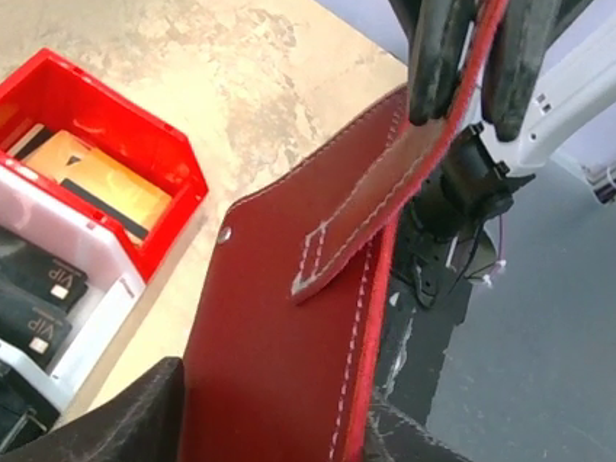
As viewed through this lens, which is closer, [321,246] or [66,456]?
[66,456]

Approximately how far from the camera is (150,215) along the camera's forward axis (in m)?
0.52

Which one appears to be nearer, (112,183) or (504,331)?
(112,183)

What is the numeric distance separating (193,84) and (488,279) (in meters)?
0.41

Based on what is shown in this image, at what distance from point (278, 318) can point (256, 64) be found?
615mm

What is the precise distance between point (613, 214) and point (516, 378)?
0.39m

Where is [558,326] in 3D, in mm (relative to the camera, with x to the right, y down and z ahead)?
(310, 118, 699)

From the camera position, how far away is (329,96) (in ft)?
2.39

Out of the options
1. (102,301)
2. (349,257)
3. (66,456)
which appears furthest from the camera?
(102,301)

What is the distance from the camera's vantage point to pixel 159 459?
0.12 metres

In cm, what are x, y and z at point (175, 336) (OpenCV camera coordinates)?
(-11.7, 9.2, 48.6)

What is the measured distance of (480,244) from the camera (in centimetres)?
69.6

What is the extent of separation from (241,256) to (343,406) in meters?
0.07

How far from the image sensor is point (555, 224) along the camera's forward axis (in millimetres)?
799

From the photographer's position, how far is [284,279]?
133 millimetres

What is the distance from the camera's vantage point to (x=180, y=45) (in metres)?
0.66

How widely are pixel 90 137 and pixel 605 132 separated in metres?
0.71

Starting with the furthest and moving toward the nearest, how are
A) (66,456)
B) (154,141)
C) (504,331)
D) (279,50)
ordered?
1. (279,50)
2. (504,331)
3. (154,141)
4. (66,456)

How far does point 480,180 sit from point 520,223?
23.6 cm

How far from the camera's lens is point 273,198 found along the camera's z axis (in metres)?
0.16

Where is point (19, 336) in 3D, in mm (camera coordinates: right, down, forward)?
(-217, 79, 410)

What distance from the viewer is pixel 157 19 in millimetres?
663
